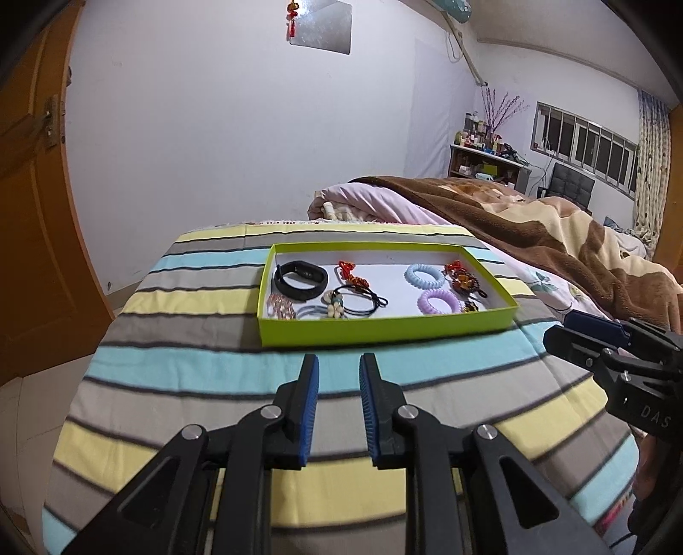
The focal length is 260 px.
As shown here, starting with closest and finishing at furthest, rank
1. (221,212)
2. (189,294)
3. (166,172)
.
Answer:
1. (189,294)
2. (166,172)
3. (221,212)

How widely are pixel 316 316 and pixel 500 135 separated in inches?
108.98

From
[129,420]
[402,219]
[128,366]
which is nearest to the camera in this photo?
[129,420]

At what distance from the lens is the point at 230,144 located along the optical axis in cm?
101.0

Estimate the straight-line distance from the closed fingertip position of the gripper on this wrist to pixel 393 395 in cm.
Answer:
4.5

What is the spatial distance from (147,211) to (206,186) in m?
0.30

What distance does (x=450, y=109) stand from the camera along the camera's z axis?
1.75 meters

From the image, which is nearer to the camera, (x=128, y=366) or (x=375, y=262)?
(x=128, y=366)

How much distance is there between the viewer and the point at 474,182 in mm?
1094

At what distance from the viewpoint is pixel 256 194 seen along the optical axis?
1.23 metres

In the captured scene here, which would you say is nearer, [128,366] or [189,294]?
[128,366]

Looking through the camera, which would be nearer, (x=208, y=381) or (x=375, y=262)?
(x=208, y=381)

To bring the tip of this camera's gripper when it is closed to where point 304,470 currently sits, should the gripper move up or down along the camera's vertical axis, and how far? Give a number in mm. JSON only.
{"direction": "down", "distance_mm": 82}

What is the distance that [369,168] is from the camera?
1.58 meters

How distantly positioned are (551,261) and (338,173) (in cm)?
126.8

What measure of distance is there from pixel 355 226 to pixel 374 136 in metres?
1.36

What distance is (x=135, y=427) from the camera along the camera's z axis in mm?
142

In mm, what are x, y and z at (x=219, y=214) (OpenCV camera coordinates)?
(-583, -393, 1162)

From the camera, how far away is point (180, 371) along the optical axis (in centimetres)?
19.6

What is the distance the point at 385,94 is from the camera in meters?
1.32

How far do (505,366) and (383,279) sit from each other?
18.1cm

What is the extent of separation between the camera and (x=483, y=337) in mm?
253

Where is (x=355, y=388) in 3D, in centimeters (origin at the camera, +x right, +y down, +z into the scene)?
(1.4, 7.6, 20.2)

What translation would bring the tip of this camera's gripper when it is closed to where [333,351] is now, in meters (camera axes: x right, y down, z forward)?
(-0.004, 0.018, 0.102)

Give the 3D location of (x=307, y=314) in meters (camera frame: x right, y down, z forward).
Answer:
(-0.031, 0.021, 0.268)

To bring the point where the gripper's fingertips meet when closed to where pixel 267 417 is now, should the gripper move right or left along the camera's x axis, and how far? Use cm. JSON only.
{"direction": "left", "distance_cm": 2.2}

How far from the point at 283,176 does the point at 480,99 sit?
2264 millimetres
